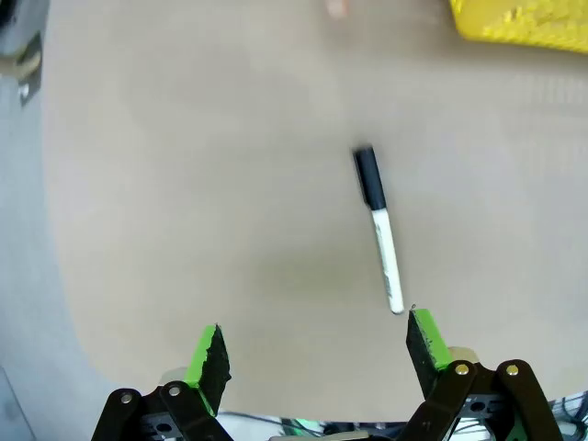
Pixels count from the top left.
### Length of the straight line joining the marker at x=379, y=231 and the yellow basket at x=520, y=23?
Roughly 19 cm

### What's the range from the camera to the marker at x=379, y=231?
Roughly 25 cm

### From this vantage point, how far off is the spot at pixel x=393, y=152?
Roughly 24 cm

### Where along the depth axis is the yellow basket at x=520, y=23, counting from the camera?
Roughly 14 cm

